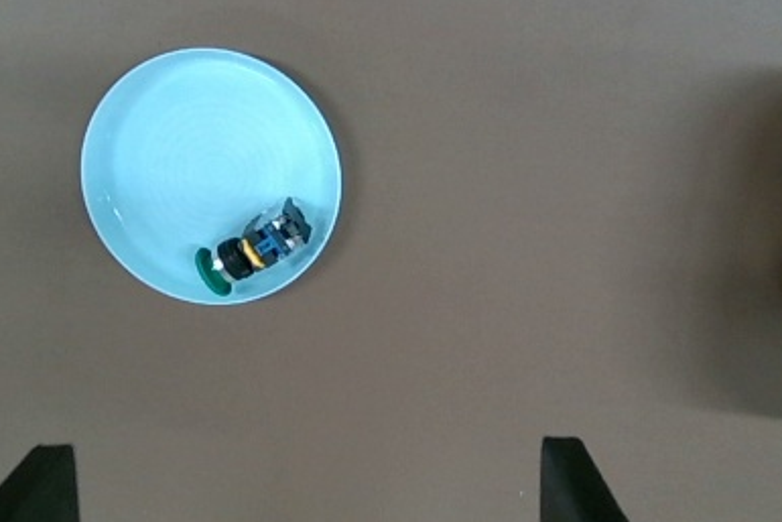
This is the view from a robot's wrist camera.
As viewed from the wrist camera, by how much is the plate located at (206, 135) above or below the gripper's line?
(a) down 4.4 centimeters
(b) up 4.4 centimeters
b
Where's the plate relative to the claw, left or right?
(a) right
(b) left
b
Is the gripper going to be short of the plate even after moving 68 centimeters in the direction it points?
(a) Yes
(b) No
b
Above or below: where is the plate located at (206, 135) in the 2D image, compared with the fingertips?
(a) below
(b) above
b
